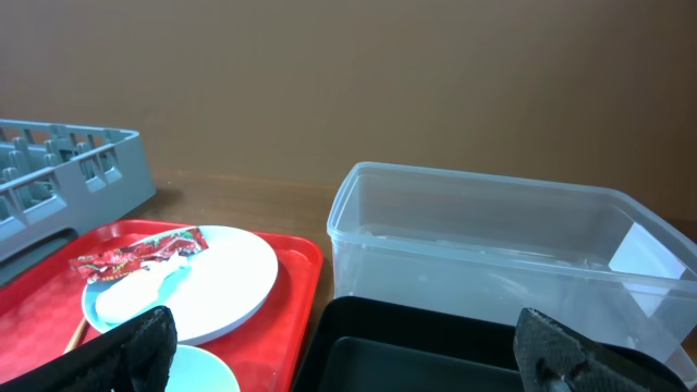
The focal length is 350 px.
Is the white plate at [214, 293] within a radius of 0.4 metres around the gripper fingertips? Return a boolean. true
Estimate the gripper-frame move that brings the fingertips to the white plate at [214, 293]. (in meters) left 0.137 metres, down 0.173 metres, forward 0.217 metres
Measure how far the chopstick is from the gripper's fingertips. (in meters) roughly 0.333 metres
